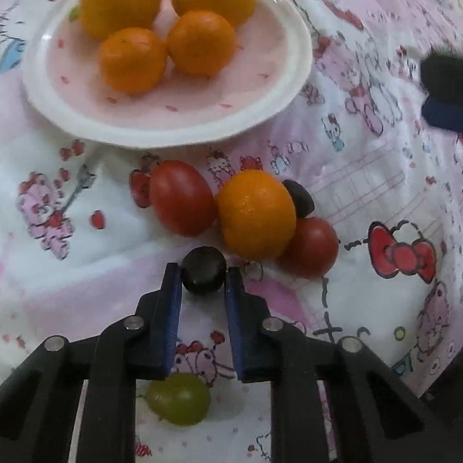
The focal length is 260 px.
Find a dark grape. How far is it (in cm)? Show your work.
Location: (203, 269)
Edge pixels: (203, 246), (203, 294)
Size in pixels = 294 − 246 = 48 px
Actual size ≈ 2.3 cm
Distance from the camera = focal length × actual size ÷ size in pixels = 260 × 2.3 ÷ 48 = 12.5 cm
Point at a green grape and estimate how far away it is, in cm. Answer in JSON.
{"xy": [179, 398], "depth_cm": 9.7}
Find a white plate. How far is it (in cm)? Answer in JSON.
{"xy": [290, 75], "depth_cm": 14.0}
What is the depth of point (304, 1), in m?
0.159
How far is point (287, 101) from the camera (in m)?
0.129
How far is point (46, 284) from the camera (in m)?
0.118
